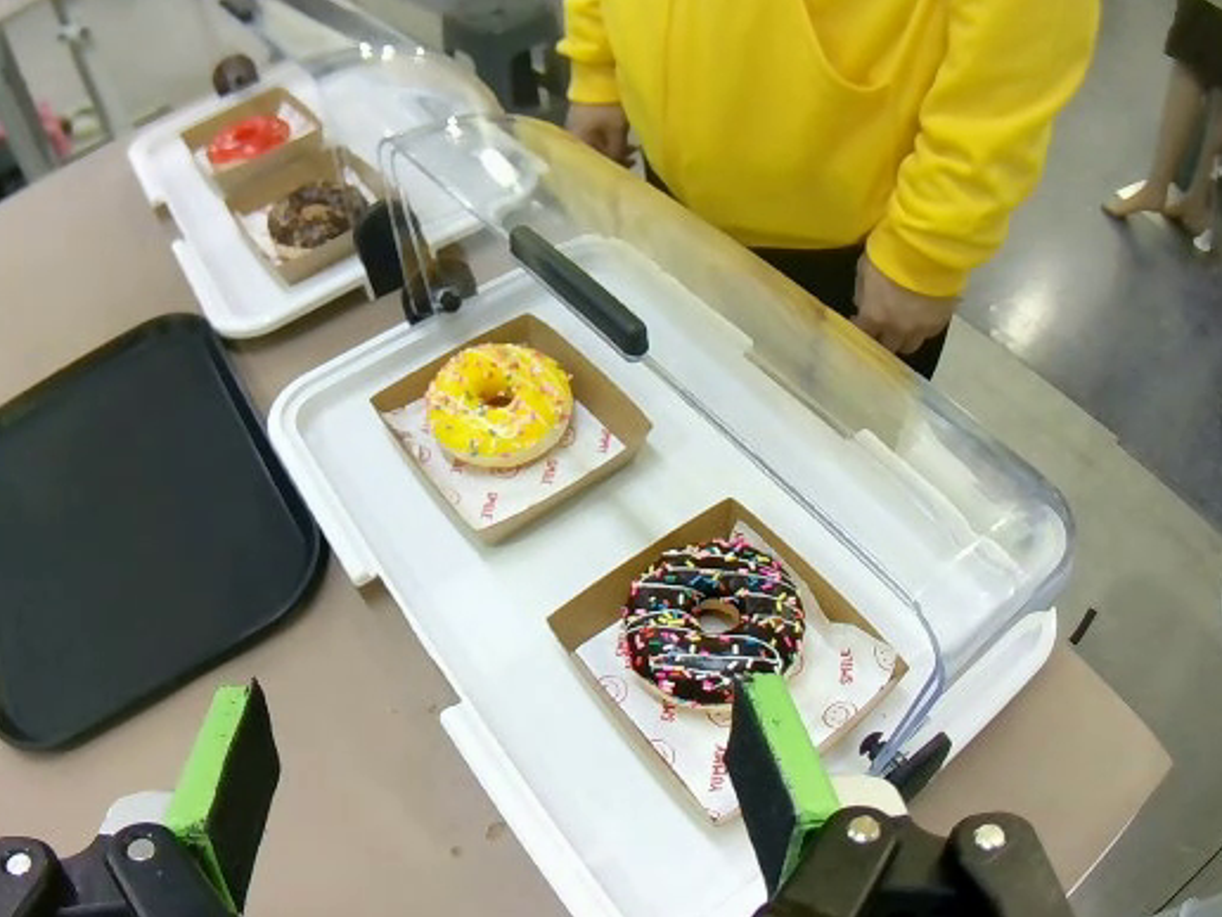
If the camera wanted to lean toward the black tray at pixel [136, 534], which way would it lean, right or left? -> Left.
Is the yellow donut at pixel [498, 399] the wrong answer to 'which is more to the right in this image, the yellow donut at pixel [498, 399] or the dark sprinkled donut at pixel [725, 576]?' -> Yes.
Suppose a pointer is wrongly resting on the dark sprinkled donut at pixel [725, 576] instead of the yellow donut at pixel [498, 399]. To fix it, should it slide right or left in the picture? -> Left.
After a pan to centre the black tray at pixel [136, 534] that goes twice as far as needed, on which side of centre does the black tray at pixel [136, 534] end up, right or left? -> Right.
